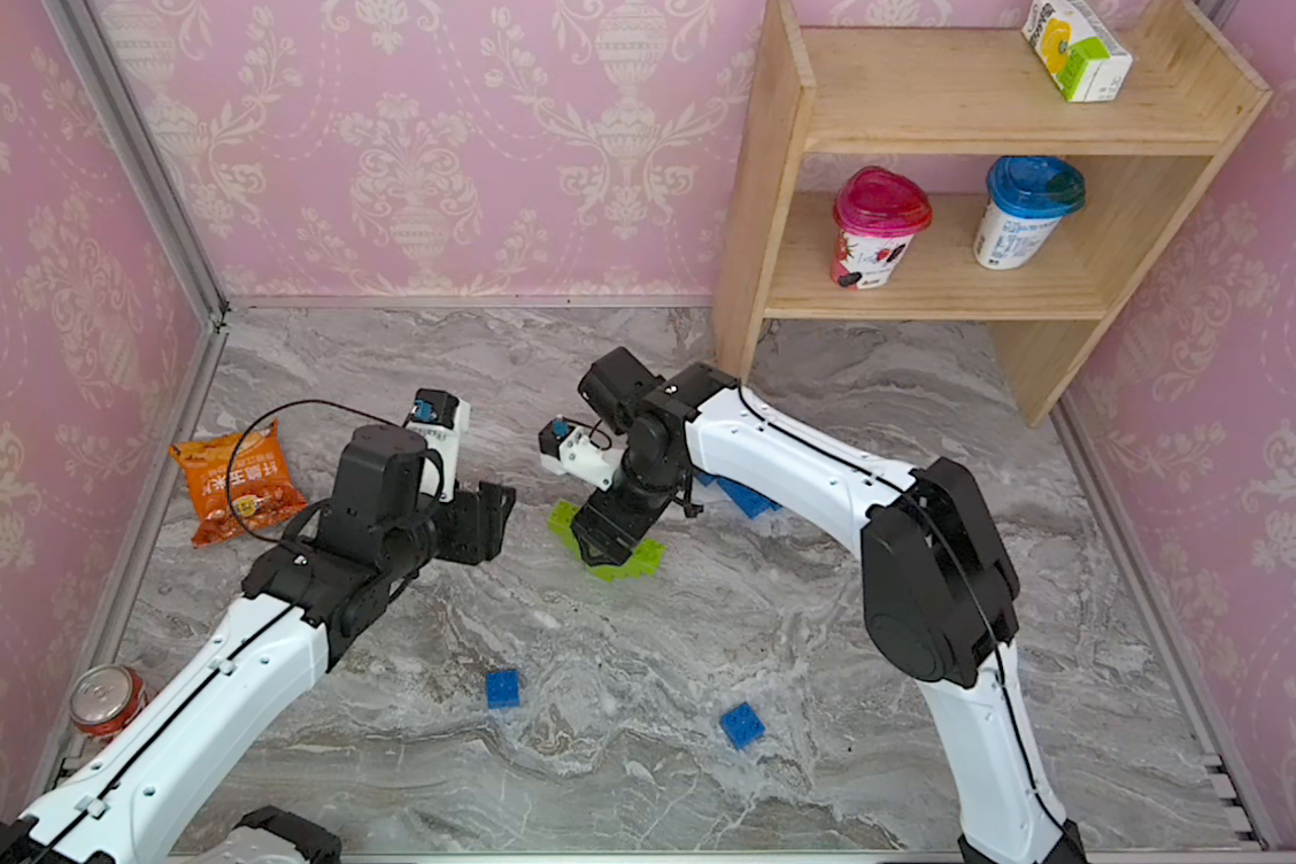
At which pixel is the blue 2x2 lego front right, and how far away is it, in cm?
(742, 726), 83.9 cm
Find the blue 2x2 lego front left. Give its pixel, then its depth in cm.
(503, 687), 86.8 cm
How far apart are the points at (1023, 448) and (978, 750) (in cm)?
58.0
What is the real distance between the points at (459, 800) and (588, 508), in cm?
30.4
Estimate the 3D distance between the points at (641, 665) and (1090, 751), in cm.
44.8
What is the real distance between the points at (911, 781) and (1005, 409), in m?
0.511
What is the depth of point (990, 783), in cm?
61.6
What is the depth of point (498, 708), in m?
0.870
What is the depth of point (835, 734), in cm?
85.4
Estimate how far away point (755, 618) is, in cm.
92.9
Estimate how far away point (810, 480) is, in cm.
60.5
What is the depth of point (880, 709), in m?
0.870
